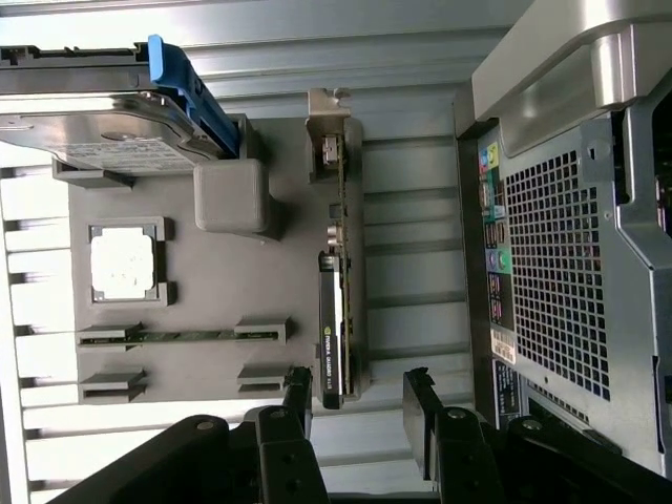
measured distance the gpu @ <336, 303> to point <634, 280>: 13.8 centimetres
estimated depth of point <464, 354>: 31.4 centimetres
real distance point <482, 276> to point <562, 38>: 17.0 centimetres
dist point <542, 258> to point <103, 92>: 22.0 centimetres
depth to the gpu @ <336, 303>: 23.3 centimetres
